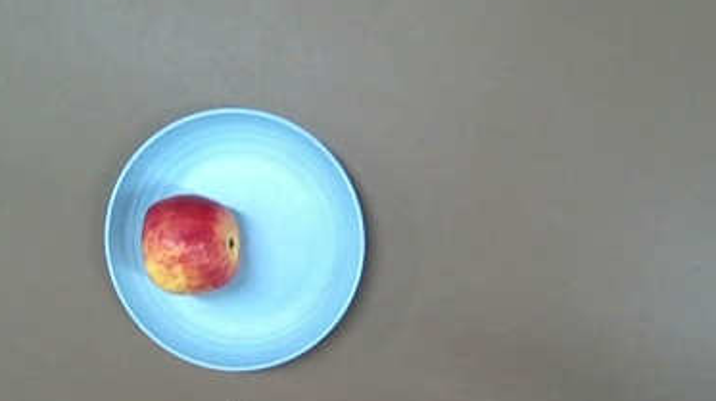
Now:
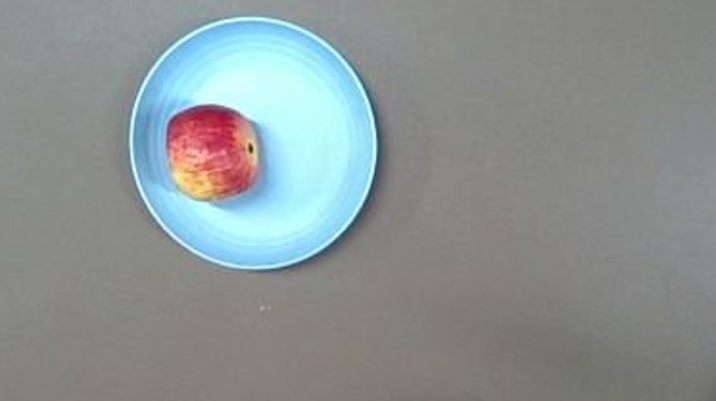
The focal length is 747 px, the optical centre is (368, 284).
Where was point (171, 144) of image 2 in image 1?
[148, 234]
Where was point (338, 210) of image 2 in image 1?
[320, 313]
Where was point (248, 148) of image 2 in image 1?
[228, 243]
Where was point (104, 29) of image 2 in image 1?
[90, 107]
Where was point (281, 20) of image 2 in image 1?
[274, 111]
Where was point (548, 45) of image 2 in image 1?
[550, 157]
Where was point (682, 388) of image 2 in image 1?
out of view
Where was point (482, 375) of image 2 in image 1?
out of view
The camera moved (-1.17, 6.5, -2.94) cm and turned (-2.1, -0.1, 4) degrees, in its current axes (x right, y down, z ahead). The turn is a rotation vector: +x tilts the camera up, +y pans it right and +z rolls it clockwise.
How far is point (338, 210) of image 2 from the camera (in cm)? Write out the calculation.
Match in image 1: (320, 313)
Lens distortion: small
Without the rotation = (320, 313) rotated by (2.1, 0.1, -4) degrees = (323, 289)
Disparity in y = 289 - 210 = 79 px
Pixels from centre = 289 - 284 = 5 px
Depth = (focal length * move down - pixels from centre * move ahead) / disparity = (747 * 6.5 - 5 * (-2.94)) / 79 = (4855.5 - (-14.7)) / 79 = 4870.2 / 79 = 61.6 cm
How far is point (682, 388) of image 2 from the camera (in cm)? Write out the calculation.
Match in image 1: out of view, so can't triangulate
Depth by eye ≈ 63.9 cm
